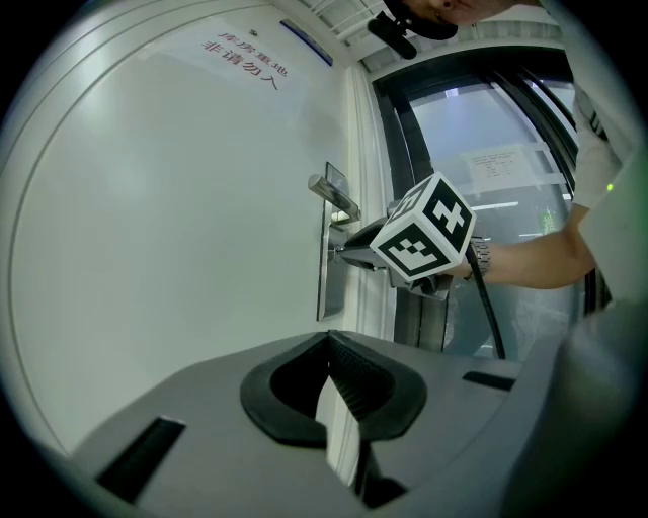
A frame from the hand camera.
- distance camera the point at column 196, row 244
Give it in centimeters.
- I'd say 13.4 cm.
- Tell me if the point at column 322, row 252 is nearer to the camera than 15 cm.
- No.
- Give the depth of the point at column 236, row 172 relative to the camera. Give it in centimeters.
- 16.6 cm.
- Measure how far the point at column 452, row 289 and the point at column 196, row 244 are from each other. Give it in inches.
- 29.7 in
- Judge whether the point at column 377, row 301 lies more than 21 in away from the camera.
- No.
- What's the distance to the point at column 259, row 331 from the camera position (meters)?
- Roughly 0.182 m.
